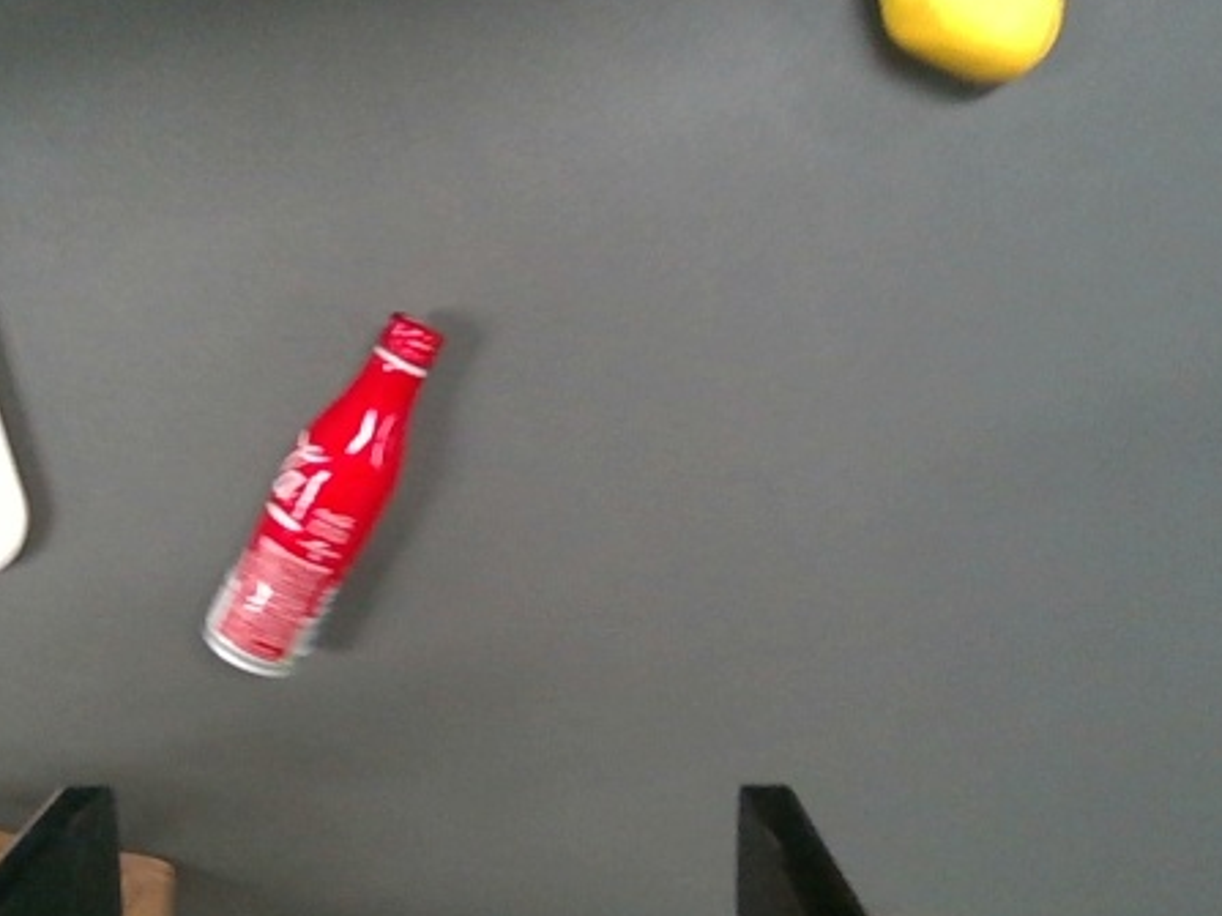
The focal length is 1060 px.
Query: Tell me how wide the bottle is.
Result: about 4.8 cm
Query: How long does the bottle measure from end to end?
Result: about 18.7 cm
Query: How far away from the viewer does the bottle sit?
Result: about 48.1 cm
